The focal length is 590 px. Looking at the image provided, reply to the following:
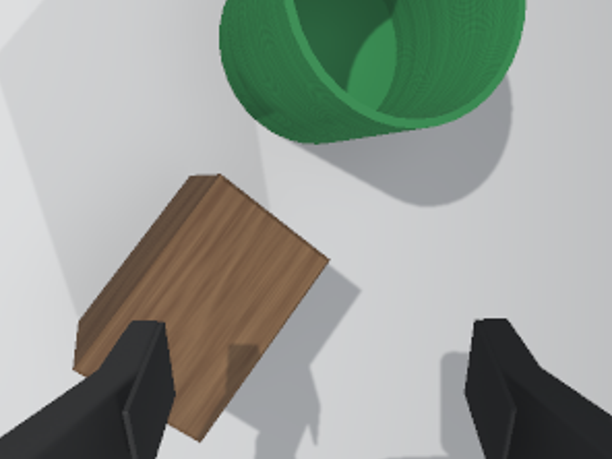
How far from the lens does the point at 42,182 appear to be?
247 millimetres

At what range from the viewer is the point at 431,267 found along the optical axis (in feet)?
1.015

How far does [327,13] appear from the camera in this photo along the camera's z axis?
0.276 meters

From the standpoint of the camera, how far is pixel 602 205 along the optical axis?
345 millimetres

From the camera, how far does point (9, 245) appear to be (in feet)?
0.802

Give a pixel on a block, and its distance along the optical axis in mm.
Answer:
[205, 294], 198 mm
